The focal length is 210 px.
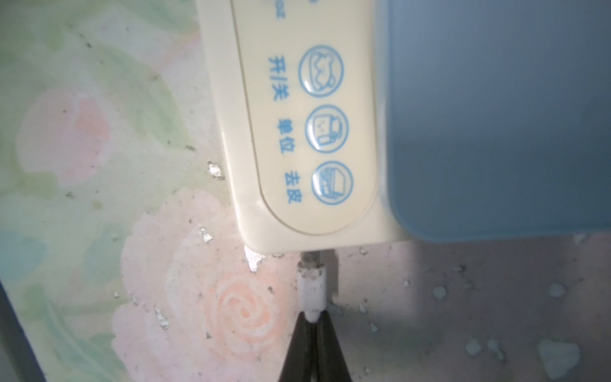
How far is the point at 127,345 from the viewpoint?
0.104 meters

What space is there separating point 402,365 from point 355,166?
0.301ft

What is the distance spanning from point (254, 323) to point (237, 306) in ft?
0.035

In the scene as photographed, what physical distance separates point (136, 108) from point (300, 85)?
0.067 m

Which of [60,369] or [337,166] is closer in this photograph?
[337,166]

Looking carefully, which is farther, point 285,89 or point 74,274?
point 74,274

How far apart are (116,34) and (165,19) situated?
0.063 ft

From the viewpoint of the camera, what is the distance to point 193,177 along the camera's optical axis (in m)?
0.087

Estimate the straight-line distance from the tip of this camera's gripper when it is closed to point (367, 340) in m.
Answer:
0.028

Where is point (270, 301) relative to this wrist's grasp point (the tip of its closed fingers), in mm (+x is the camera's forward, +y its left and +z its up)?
(1, 18, 8)

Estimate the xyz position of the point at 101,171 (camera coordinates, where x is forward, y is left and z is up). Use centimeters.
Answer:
(8.8, 8.5, 1.0)

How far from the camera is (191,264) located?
9.4 cm

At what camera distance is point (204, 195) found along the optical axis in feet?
0.291

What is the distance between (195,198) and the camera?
3.50 inches

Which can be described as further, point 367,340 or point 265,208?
point 367,340

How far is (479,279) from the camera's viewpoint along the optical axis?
0.296ft

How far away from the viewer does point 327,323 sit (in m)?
0.084

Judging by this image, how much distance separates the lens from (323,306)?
88 mm

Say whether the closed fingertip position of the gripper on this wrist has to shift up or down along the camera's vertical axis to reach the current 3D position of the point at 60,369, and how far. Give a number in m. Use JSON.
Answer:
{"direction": "down", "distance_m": 0.029}

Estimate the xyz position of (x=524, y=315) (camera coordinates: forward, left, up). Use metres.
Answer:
(0.092, -0.093, -0.047)

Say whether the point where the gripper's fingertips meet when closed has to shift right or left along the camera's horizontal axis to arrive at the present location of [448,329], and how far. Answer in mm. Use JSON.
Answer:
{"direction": "right", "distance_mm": 61}

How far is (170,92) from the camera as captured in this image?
8.2 centimetres

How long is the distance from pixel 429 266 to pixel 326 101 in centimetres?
7.5

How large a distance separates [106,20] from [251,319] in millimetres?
123

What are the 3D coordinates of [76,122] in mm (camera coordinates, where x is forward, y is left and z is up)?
(85, 92, 28)
